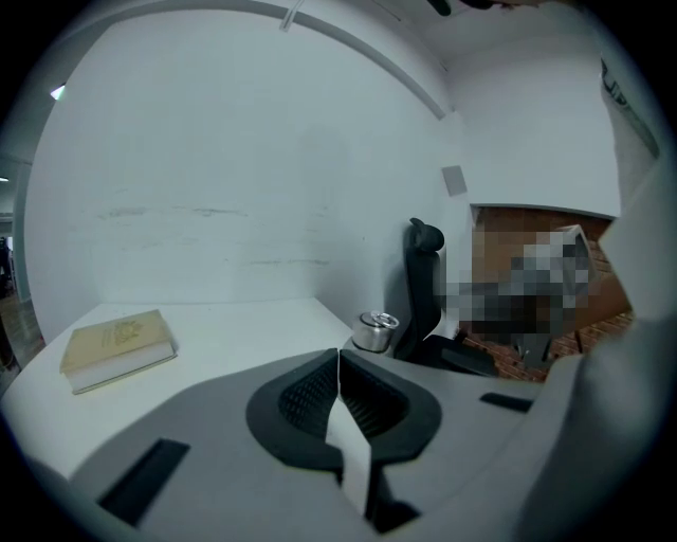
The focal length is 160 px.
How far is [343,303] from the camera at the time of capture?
0.71 meters

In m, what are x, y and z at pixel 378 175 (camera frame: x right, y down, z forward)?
(0.185, -0.457, 0.681)

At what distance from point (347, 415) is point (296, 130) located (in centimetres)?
78.5

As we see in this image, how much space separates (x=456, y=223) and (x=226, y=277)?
1473mm

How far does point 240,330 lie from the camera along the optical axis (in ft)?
1.12

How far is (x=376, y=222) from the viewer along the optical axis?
726mm

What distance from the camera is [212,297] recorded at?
433mm

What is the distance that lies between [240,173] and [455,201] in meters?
1.41

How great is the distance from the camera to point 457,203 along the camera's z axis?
103.8 centimetres

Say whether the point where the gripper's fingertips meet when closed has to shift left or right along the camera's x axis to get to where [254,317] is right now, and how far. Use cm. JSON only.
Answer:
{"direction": "left", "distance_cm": 25.1}

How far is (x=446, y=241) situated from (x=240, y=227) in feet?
4.47

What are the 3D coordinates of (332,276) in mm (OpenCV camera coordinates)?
(-27, 23, 656)

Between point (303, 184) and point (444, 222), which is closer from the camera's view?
point (303, 184)

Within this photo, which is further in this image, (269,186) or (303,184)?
(303,184)

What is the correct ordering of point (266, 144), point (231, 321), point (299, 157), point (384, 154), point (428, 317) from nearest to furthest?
point (231, 321)
point (266, 144)
point (299, 157)
point (384, 154)
point (428, 317)

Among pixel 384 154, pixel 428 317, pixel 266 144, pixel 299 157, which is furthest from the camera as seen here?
pixel 428 317

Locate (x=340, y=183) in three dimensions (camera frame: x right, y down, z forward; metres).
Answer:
(0.004, -0.351, 0.592)

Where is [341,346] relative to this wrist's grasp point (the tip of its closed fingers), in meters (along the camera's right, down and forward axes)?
(-0.003, 0.122, 0.241)

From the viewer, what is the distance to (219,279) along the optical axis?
43.9 cm

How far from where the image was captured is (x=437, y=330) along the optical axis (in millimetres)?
1158

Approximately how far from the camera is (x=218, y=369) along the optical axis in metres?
0.22

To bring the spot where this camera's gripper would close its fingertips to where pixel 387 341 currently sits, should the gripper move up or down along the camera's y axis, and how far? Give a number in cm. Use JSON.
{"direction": "down", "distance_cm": 3.6}

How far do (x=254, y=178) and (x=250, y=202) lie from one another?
0.08 m

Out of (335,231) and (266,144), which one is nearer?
(266,144)

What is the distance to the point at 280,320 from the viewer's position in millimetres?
429

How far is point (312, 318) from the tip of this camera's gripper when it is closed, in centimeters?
37.9

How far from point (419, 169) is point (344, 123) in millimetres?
566
